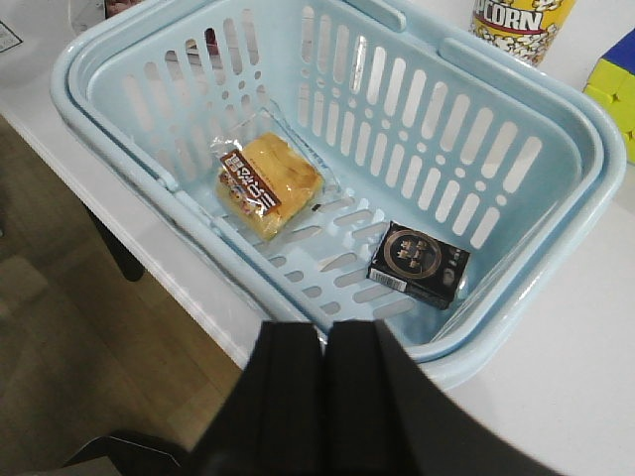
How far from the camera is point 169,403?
44.66 inches

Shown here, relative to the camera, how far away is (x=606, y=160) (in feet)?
0.90

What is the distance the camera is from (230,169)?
41.3cm

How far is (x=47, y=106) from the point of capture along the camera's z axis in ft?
1.79

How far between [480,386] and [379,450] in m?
0.35

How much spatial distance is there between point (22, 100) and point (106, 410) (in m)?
0.82

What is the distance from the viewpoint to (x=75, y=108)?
0.956ft

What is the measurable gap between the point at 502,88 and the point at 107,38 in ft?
0.86

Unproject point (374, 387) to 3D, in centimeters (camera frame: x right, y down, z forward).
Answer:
(1.1, 2.9, 8.9)

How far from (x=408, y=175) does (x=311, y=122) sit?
0.12 metres

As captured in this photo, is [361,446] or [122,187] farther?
[122,187]

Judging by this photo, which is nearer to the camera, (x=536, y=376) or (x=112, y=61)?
(x=112, y=61)

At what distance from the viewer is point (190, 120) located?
1.372ft

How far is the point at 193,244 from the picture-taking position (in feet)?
0.83

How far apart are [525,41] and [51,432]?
1193 mm

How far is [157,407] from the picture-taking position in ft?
3.70

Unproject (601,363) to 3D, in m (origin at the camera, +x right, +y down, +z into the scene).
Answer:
(0.232, 0.111, 0.398)

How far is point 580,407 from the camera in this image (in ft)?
1.24

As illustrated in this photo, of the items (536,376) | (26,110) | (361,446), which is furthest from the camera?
(26,110)

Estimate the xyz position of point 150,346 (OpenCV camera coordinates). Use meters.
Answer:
(-0.402, 0.295, 1.205)

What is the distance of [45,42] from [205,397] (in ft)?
2.71

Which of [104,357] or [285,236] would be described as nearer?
[285,236]

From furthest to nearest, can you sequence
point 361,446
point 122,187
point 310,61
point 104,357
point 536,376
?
point 104,357, point 122,187, point 310,61, point 536,376, point 361,446
